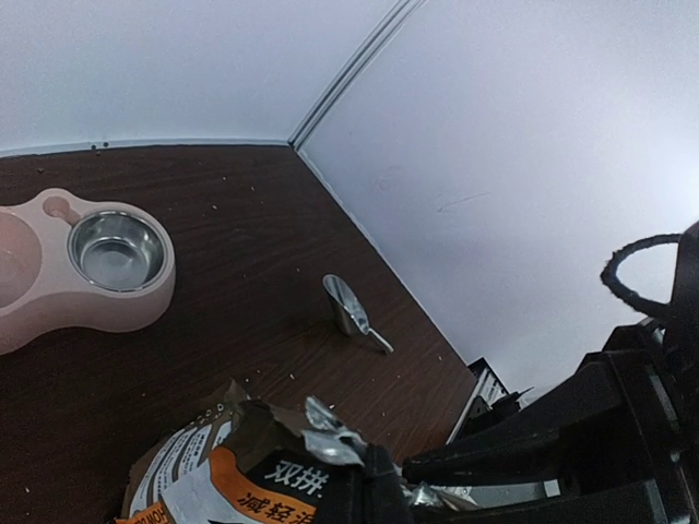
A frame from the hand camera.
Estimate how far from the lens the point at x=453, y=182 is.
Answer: 29.4 inches.
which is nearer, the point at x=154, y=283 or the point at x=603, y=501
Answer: The point at x=603, y=501.
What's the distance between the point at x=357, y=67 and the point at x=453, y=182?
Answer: 14.0 inches.
